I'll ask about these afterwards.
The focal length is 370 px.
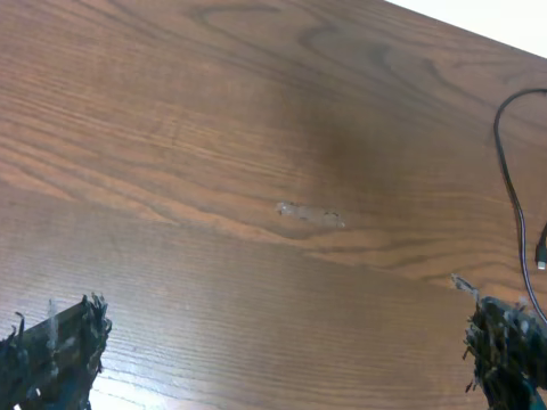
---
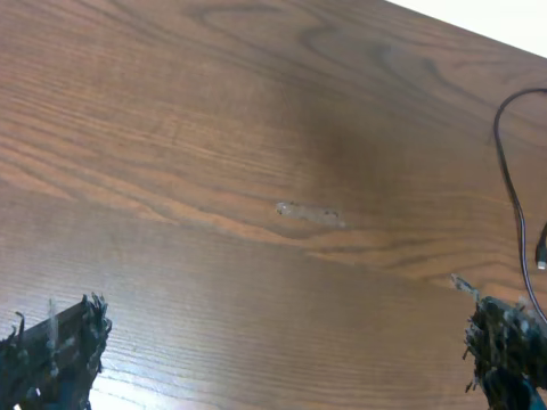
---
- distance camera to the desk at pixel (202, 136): 412 millimeters
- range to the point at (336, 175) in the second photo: 433 millimeters
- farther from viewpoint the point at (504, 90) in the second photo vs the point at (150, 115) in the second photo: the point at (504, 90) in the second photo
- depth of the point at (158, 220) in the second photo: 389 millimeters
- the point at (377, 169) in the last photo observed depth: 444 millimeters
